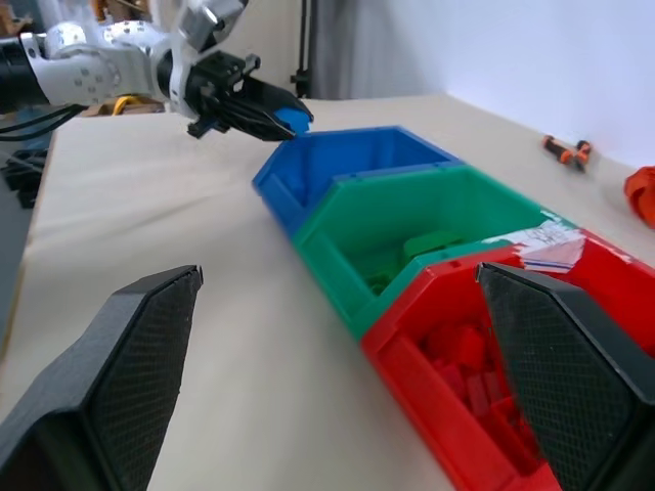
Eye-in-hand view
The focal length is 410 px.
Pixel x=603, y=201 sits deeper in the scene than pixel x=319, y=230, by 20 cm.
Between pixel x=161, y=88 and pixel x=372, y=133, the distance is 22 cm.
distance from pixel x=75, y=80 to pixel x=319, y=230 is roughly 25 cm
